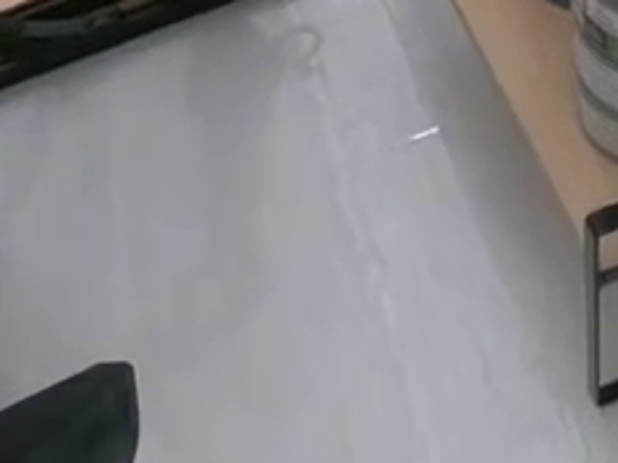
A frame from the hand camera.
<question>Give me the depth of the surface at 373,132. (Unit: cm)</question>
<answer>Estimated at 59.9 cm.</answer>
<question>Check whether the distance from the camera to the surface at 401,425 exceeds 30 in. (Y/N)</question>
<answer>N</answer>
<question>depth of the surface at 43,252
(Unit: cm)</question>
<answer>About 62.3 cm from the camera.</answer>
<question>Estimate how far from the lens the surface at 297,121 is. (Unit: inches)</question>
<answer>24.5 in.</answer>
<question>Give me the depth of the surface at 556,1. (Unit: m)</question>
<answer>I'd estimate 0.413 m.</answer>
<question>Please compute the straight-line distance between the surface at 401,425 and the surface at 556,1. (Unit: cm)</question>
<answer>I get 24.6 cm.</answer>
